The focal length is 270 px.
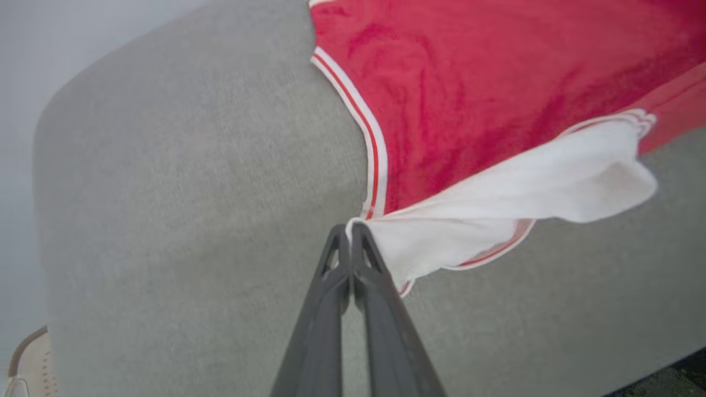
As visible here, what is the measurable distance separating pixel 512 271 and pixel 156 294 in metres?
0.309

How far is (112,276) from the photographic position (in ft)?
0.858

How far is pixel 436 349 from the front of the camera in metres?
0.205

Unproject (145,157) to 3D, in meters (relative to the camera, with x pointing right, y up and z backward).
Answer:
(-0.224, 0.034, -0.290)

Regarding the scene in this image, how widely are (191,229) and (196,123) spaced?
0.115 metres

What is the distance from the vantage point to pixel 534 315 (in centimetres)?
20.1

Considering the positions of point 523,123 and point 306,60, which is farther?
point 306,60

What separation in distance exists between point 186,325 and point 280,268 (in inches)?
3.85

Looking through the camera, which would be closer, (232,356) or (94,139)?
(232,356)

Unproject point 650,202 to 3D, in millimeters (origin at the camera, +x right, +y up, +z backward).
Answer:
(238, -10, -203)

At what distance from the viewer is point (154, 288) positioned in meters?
0.247

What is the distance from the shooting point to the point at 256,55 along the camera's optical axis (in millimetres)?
301

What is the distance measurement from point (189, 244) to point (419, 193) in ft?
0.699

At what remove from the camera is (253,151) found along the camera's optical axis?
263mm

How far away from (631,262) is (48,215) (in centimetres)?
57.6

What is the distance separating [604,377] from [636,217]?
126 millimetres

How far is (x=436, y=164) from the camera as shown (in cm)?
21.9

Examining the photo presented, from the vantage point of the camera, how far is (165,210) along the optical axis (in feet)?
0.873

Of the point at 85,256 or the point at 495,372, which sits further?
the point at 85,256

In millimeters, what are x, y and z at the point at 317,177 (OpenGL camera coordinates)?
(-30, 11, -243)

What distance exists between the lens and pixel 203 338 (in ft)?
0.738
